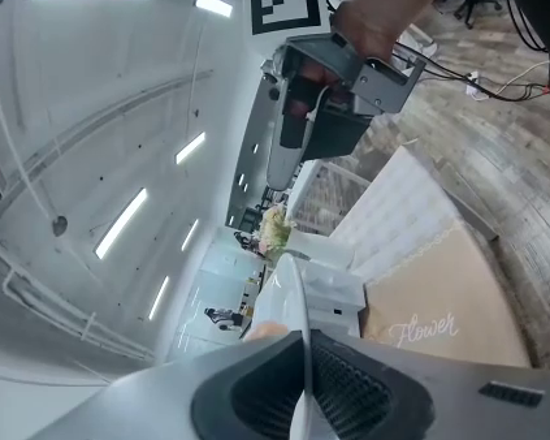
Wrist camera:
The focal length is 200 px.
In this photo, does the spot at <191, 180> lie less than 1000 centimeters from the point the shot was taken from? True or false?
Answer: true
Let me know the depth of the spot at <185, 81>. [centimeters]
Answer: The depth is 336.8 centimeters.
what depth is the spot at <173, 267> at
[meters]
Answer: 5.023 meters, roughly.
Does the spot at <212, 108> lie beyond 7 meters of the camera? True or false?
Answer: false
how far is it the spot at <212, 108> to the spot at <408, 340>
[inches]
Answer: About 210.2 inches, straight-line.
